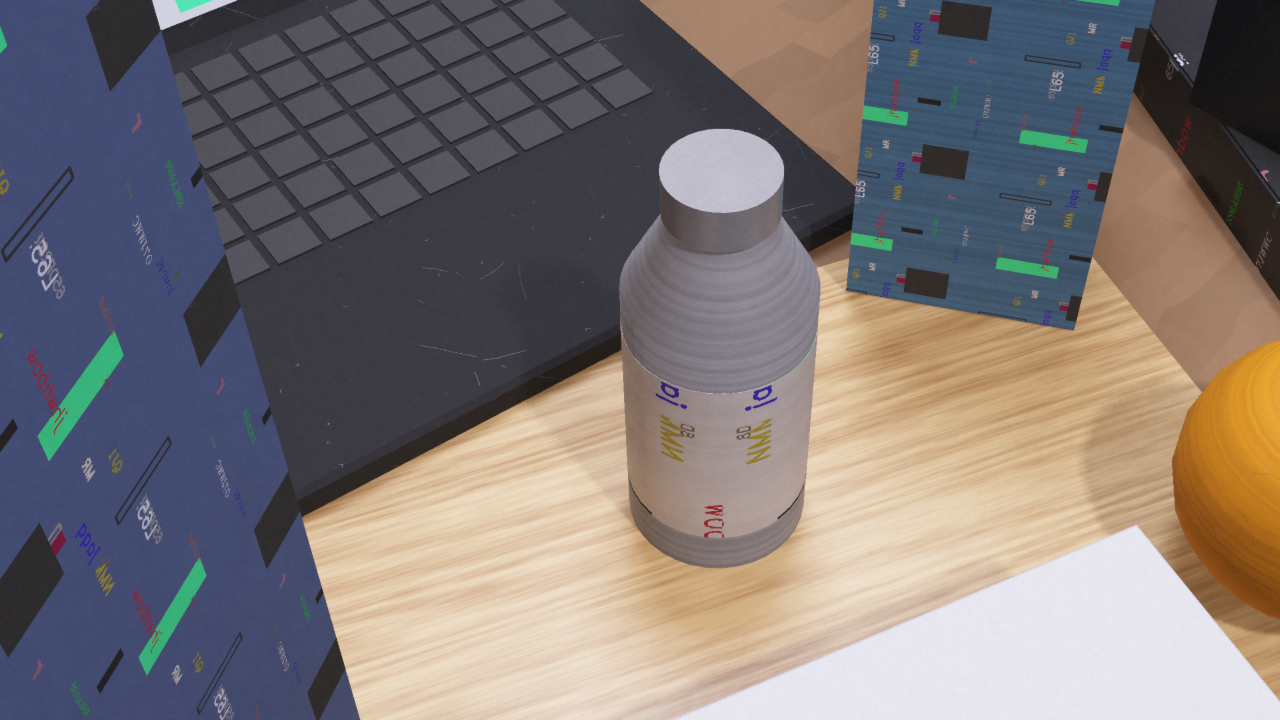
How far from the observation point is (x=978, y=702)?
0.38m

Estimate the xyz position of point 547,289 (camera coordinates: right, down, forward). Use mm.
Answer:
(-30, -23, 546)

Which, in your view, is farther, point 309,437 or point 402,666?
point 309,437

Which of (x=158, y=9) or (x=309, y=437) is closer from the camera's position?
(x=309, y=437)

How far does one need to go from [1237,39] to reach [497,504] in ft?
0.91

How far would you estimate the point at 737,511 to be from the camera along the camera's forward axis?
466 millimetres

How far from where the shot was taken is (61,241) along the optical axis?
0.809ft

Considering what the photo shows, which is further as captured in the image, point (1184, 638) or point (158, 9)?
point (158, 9)

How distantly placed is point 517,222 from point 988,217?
0.509ft

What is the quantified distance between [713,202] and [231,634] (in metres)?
0.15

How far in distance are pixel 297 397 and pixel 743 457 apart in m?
0.15

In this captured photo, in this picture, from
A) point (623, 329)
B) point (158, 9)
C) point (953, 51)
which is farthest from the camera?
point (158, 9)

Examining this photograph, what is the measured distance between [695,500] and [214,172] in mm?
228

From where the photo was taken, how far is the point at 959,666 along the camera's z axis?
1.281 feet

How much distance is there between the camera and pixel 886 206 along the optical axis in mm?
525

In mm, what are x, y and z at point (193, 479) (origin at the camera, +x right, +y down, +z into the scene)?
(-80, 21, 303)

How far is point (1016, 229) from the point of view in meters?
0.52

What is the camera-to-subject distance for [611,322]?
53.6 cm

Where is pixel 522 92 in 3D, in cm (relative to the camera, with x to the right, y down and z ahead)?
(-4.2, -9.6, 61.1)

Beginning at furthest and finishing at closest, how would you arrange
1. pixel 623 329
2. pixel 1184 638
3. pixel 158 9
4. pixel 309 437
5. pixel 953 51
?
pixel 158 9
pixel 309 437
pixel 953 51
pixel 623 329
pixel 1184 638

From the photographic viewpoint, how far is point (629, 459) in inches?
18.87

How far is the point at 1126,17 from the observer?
453 millimetres

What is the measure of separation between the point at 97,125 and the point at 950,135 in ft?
1.00
